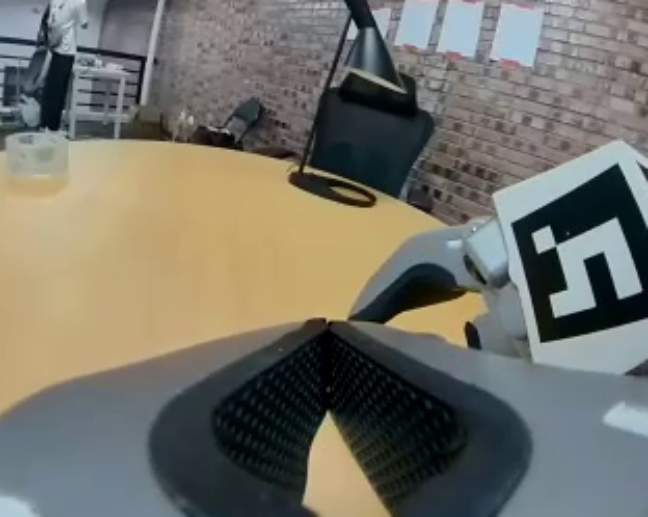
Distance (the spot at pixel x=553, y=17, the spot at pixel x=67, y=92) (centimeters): 420
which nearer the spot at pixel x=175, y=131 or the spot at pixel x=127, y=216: spot at pixel x=127, y=216
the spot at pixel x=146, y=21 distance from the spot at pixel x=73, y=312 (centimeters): 522
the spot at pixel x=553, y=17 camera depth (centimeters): 96
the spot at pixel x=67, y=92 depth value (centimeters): 247
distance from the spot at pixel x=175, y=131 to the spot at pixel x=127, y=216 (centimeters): 363
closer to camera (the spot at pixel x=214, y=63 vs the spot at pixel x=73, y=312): spot at pixel x=73, y=312
